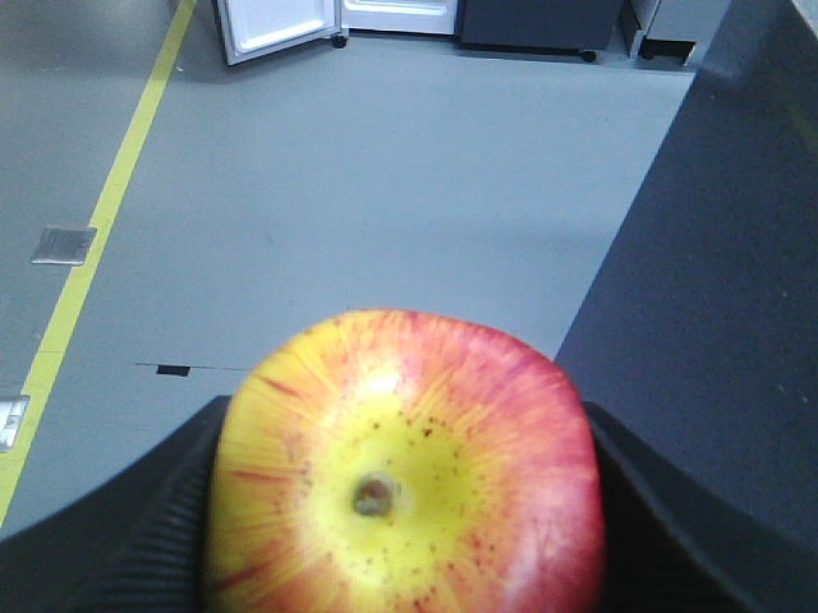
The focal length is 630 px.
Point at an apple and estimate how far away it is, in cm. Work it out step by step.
Location: (404, 466)
Edges: (216, 461), (594, 461)
Size in pixels = 594 - 216 = 378 px
Real size ~ 5.8 cm
Distance from the camera = focal length * real size / size in pixels = 630 * 5.8 / 378 = 9.7 cm
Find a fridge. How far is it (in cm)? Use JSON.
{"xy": [257, 28], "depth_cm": 182.6}
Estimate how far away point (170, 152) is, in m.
1.689
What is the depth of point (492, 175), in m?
1.711
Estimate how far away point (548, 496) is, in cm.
9.3
